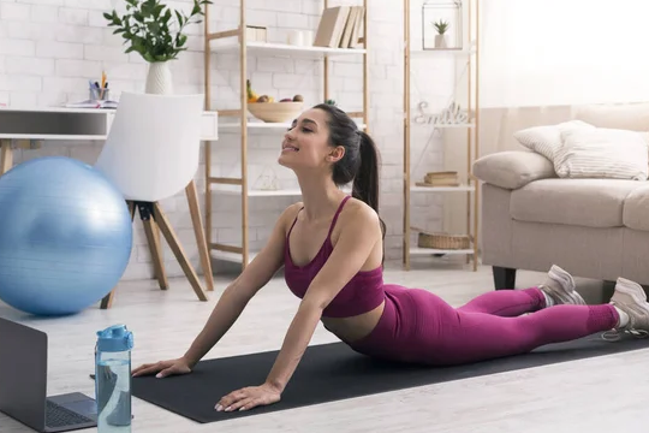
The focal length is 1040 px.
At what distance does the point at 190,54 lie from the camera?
521 centimetres

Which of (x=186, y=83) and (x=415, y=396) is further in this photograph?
(x=186, y=83)

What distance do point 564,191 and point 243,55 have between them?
1.65 meters

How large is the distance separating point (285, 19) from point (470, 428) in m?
3.55

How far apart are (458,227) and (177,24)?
6.89 ft

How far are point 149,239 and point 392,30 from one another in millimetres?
2102

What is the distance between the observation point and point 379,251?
2.74 metres

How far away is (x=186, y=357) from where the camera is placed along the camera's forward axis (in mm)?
2801

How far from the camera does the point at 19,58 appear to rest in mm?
4663

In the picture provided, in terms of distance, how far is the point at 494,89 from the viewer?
600 cm

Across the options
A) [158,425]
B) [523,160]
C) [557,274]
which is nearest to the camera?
[158,425]

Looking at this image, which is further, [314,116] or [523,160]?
[523,160]

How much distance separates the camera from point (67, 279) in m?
3.71

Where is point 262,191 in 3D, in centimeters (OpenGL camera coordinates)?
(-30, 12, -505)

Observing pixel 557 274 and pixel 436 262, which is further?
pixel 436 262

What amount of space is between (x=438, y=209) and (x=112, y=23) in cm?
237

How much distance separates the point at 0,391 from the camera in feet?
8.10

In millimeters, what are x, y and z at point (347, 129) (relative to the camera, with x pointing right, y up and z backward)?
(61, 228, -2723)

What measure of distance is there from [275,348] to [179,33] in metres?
1.89

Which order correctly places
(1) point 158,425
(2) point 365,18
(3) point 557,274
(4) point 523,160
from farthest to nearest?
(2) point 365,18, (4) point 523,160, (3) point 557,274, (1) point 158,425

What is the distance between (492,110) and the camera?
19.6 feet

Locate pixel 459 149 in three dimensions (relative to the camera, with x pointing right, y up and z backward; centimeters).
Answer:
(80, 39, -614)

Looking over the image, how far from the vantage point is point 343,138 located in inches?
107
